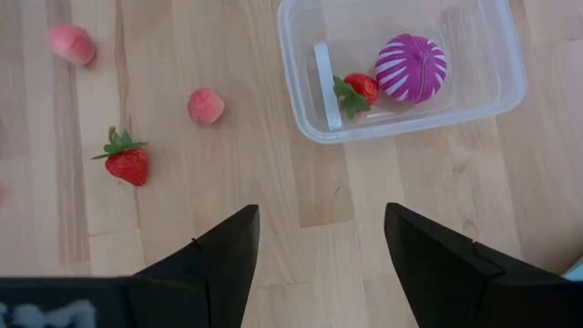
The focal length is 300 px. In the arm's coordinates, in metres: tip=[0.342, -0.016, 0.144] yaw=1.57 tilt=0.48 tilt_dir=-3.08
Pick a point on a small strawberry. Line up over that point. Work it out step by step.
Small strawberry: pixel (357, 89)
Spot straight below the gripper: (309, 206)
Error right in the picture ~ 0.038 m
Error up in the picture ~ 0.095 m
Picture right, in the arm's axes = (cos(yaw), sin(yaw)) = (cos(1.57), sin(1.57)) = (0.001, 1.000)
Picture up, in the arm's axes = (-sin(yaw), cos(yaw)) = (-1.000, 0.001)
Move = error right * picture right + error up * picture up = 0.038 * (0.001, 1.000) + 0.095 * (-1.000, 0.001) = (-0.095, 0.038) m
Target = tip + move = (0.342, -0.016) + (-0.095, 0.038) = (0.247, 0.022) m
Length of the move = sqrt((-0.095)**2 + 0.038**2) = 0.102 m
Already lined up (within 0.02 m)? 0.102 >= 0.02, so no
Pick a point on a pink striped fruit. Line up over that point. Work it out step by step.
Pink striped fruit: pixel (413, 66)
Spot straight below the gripper: (309, 206)
Error right in the picture ~ 0.079 m
Error up in the picture ~ 0.108 m
Picture right, in the arm's axes = (cos(yaw), sin(yaw)) = (cos(1.57), sin(1.57)) = (0.001, 1.000)
Picture up, in the arm's axes = (-sin(yaw), cos(yaw)) = (-1.000, 0.001)
Move = error right * picture right + error up * picture up = 0.079 * (0.001, 1.000) + 0.108 * (-1.000, 0.001) = (-0.108, 0.079) m
Target = tip + move = (0.342, -0.016) + (-0.108, 0.079) = (0.234, 0.063) m
Length of the move = sqrt((-0.108)**2 + 0.079**2) = 0.134 m
Already lined up (within 0.02 m)? 0.134 >= 0.02, so no
